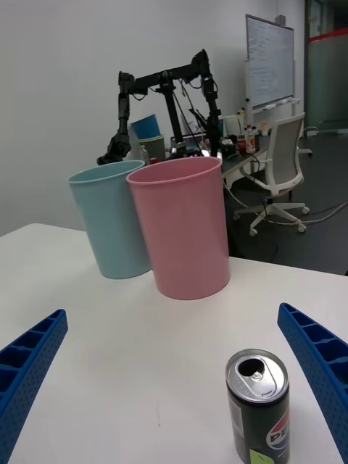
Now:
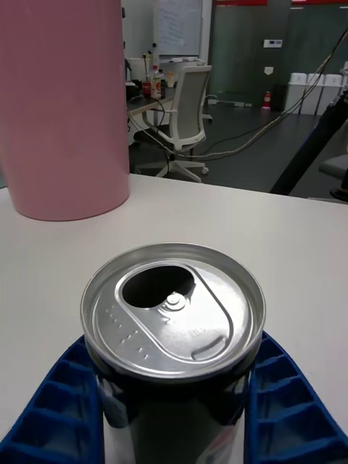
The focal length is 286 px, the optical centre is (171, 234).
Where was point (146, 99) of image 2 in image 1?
[241, 155]
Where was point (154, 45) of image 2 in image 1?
[247, 100]
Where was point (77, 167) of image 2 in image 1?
[196, 269]
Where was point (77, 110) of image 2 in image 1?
[197, 239]
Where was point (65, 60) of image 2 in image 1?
[191, 216]
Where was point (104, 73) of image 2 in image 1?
[212, 216]
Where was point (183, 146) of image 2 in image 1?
[280, 191]
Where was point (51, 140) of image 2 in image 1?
[182, 256]
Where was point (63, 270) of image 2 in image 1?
[191, 336]
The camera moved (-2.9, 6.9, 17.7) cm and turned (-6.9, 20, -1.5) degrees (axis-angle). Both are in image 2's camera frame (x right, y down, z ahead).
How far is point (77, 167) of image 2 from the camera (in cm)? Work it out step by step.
Same point in image 1: (196, 269)
Lens distortion: small
Corrected for the turn = (196, 269) rotated by (6.9, -20, 1.5) degrees = (94, 234)
Disparity in y = 234 − 167 = 67 px
Pixels from centre = 234 − 234 = 0 px
Depth = (focal length × move down − pixels from centre × move ahead) ÷ disparity = (286 × 6.9 − 0 × 17.7) ÷ 67 = (1973.4 − 0) ÷ 67 = 1973.4 ÷ 67 = 29.5 cm
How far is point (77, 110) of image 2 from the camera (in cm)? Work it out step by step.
Same point in image 1: (197, 239)
Lens distortion: small
Corrected for the turn = (197, 239) rotated by (6.9, -20, 1.5) degrees = (95, 203)
Disparity in y = 203 − 110 = 93 px
Pixels from centre = 203 − 234 = -31 px
Depth = (focal length × move down − pixels from centre × move ahead) ÷ disparity = (286 × 6.9 − (-31) × 17.7) ÷ 93 = (1973.4 − (-548.7)) ÷ 93 = 2522.1 ÷ 93 = 27.1 cm
